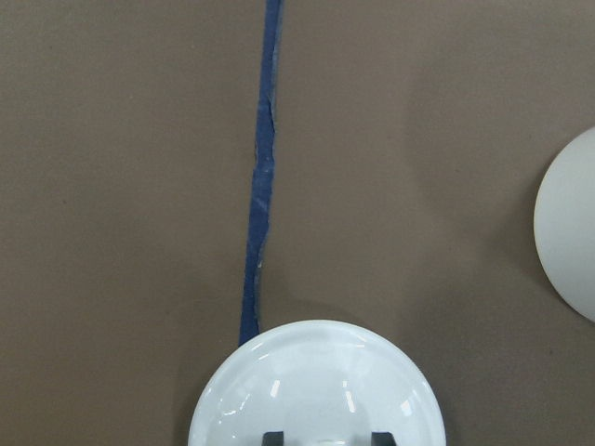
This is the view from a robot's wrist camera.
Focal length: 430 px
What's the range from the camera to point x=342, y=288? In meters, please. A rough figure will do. 0.20
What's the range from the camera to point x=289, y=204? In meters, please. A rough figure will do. 0.20
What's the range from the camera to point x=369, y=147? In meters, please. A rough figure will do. 0.20
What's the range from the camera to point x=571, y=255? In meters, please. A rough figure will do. 0.18
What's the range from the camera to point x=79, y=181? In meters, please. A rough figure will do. 0.19
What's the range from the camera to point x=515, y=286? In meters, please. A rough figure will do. 0.20
